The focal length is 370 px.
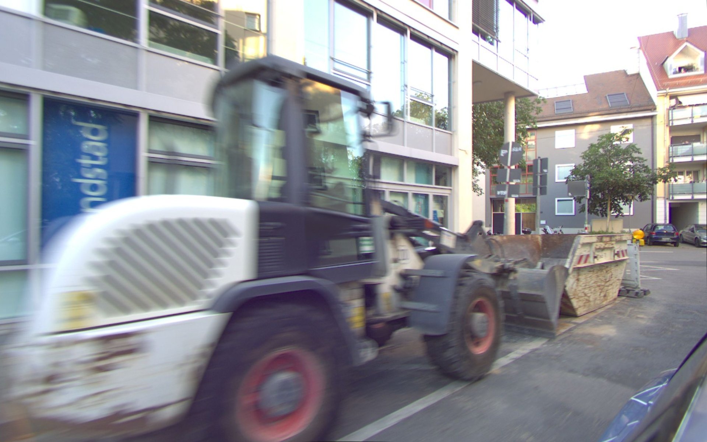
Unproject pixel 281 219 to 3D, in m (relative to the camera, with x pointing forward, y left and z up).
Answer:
(2.38, 0.44, -0.02)

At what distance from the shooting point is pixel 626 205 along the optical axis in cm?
3045

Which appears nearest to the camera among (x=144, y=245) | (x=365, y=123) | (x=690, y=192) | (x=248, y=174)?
(x=144, y=245)

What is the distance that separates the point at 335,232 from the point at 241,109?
145 centimetres

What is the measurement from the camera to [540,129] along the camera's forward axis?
109 ft

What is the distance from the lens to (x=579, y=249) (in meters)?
5.52

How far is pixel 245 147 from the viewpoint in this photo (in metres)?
2.72

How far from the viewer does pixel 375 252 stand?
12.4 feet

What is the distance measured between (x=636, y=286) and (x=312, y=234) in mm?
8173

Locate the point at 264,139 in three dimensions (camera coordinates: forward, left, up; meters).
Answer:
(2.66, 0.61, 0.55)

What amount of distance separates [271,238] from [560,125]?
121 feet

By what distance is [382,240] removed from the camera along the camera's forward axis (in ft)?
12.3

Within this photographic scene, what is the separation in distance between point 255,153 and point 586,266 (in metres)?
5.73

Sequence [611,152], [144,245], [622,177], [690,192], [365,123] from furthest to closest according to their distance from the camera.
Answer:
[690,192], [611,152], [622,177], [365,123], [144,245]

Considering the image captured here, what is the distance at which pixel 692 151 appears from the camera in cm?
2808

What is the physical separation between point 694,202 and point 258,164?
130ft

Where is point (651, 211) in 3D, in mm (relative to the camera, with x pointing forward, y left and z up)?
(29586, -24525, 426)

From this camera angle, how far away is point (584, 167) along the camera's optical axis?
26926 millimetres

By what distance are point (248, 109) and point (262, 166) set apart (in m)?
0.41

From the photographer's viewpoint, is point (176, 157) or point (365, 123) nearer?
point (176, 157)

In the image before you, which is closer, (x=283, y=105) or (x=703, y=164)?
(x=283, y=105)

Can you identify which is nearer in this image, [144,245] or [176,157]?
[144,245]

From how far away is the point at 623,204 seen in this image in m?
26.7
